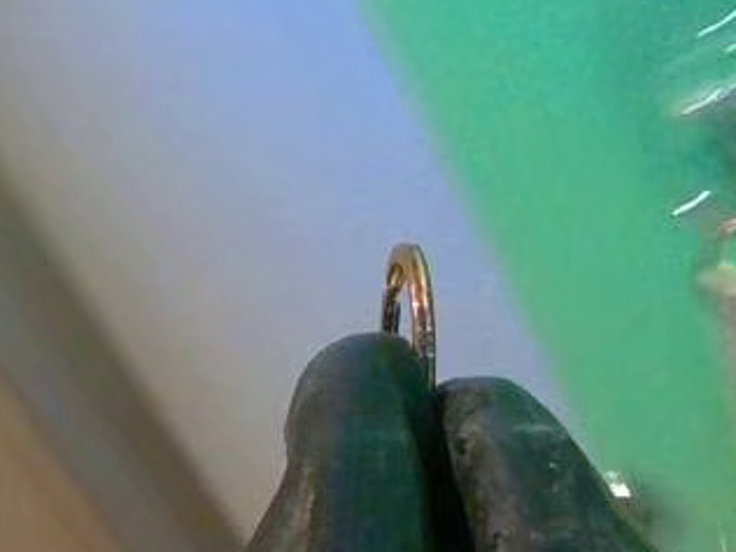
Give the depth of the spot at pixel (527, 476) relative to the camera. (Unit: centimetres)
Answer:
7.2cm
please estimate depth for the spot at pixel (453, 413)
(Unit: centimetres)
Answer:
8.4cm
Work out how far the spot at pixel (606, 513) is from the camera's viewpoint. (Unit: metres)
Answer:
0.069m
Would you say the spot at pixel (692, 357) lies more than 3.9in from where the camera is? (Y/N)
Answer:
Y
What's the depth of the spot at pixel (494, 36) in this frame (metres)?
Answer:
0.191m
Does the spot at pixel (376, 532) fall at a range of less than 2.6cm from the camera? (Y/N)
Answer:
N
